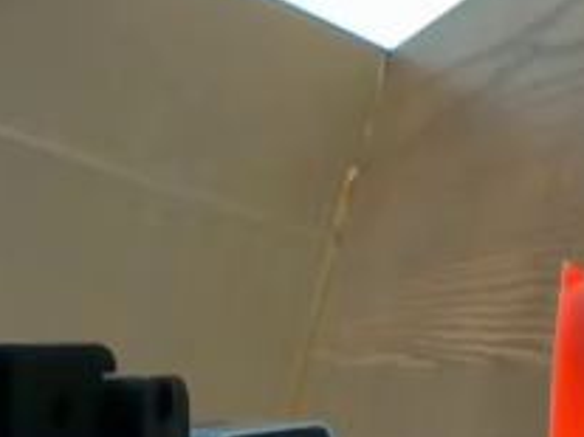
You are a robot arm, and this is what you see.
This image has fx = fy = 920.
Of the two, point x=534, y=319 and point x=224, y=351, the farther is point x=224, y=351.
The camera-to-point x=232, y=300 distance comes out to 37.0 inches.
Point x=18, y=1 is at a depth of 36.3 inches.
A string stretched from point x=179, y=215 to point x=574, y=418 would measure 33.2 inches.
